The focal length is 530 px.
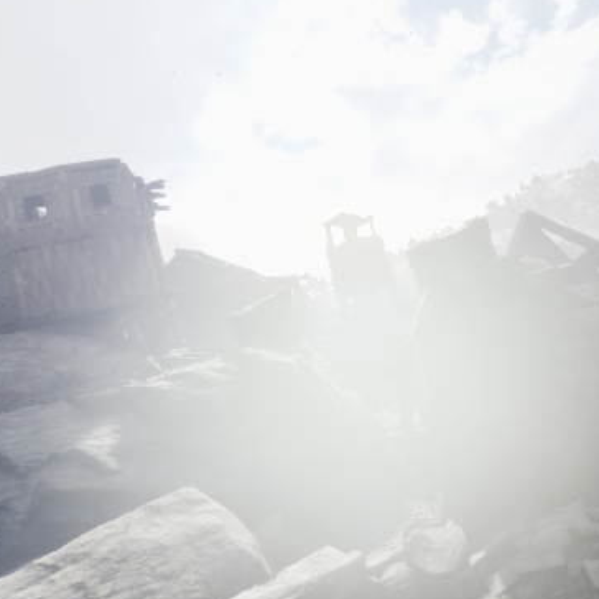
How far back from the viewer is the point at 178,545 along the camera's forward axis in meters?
9.12

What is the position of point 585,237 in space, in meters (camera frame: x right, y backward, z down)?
(10.93, -18.90, -2.35)

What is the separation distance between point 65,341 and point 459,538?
18.4m

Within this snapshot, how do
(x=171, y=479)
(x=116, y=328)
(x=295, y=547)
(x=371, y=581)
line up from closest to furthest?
(x=371, y=581) → (x=295, y=547) → (x=171, y=479) → (x=116, y=328)

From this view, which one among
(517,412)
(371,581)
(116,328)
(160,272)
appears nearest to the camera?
(371,581)

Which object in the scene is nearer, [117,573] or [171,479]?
[117,573]

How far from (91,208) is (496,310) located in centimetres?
1741

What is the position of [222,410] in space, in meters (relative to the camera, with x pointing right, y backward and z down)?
(-1.94, -14.45, 2.90)

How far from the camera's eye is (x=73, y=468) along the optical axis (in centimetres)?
1294

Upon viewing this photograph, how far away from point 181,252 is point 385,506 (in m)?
27.3

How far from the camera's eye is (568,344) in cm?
847

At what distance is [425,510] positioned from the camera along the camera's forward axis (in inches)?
536

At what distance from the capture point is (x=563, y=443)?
8761 millimetres

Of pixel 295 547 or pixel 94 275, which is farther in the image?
pixel 94 275

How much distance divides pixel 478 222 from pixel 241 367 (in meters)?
8.21

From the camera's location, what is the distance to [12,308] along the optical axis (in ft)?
68.4

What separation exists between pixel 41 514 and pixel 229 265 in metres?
27.7

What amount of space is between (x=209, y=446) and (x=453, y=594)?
10.4 m

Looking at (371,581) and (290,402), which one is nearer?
(371,581)

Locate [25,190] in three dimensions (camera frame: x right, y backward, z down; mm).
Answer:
(-10499, -21574, -4321)

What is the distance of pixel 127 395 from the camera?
15.7 m

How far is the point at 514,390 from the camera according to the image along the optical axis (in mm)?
9356

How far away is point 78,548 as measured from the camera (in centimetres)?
953
